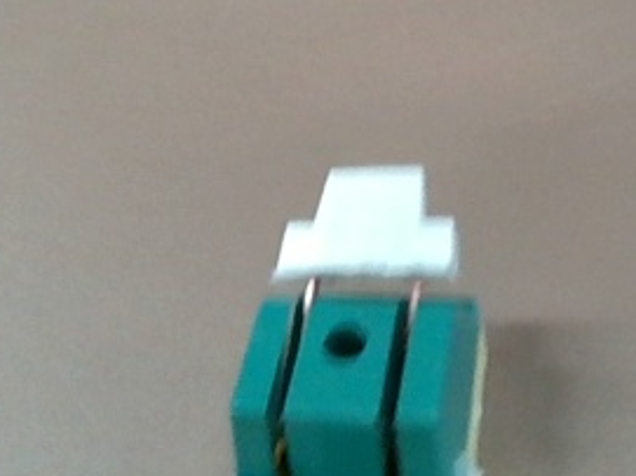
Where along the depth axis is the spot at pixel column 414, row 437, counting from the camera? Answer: ~0.166 m
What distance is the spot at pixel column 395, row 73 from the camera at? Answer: ~0.302 m
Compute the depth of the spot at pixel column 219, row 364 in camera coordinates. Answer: ~0.241 m
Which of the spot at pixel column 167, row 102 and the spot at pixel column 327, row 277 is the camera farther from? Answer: the spot at pixel column 167, row 102
